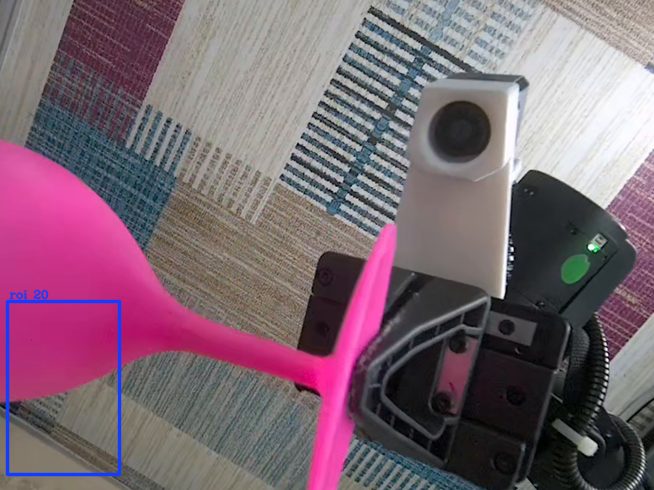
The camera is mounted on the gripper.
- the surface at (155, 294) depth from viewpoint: 132 mm
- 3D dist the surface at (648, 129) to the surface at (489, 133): 558 mm
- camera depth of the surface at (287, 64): 629 mm
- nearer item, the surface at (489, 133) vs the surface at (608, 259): the surface at (489, 133)
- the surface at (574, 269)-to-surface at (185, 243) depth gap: 391 mm
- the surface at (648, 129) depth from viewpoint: 667 mm
